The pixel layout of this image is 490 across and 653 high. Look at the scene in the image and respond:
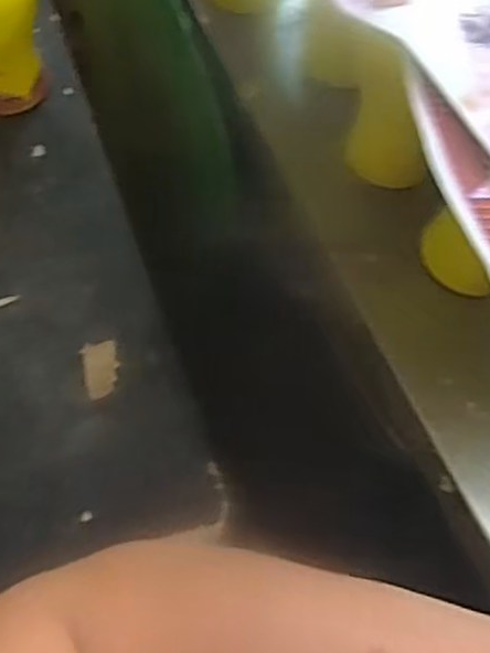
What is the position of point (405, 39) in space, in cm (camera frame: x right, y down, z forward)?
(7.9, -14.2, 35.7)

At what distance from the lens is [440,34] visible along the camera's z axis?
0.357 metres

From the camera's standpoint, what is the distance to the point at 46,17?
72.5 cm

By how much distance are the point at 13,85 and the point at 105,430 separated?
31.6 cm

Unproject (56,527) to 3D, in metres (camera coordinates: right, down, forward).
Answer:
(-0.131, 0.137, 0.543)

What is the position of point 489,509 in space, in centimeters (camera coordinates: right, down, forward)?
(14.8, 10.8, 47.7)

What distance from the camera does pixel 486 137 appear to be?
338mm

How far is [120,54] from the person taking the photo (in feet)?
3.233

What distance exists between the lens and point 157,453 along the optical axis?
56.6 cm

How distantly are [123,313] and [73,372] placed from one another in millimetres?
61

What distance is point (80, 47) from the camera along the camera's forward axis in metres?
1.230

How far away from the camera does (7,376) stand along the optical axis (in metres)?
0.584

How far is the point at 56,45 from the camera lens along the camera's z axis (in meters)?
0.712

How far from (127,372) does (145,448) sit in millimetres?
61

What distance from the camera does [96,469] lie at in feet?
1.832
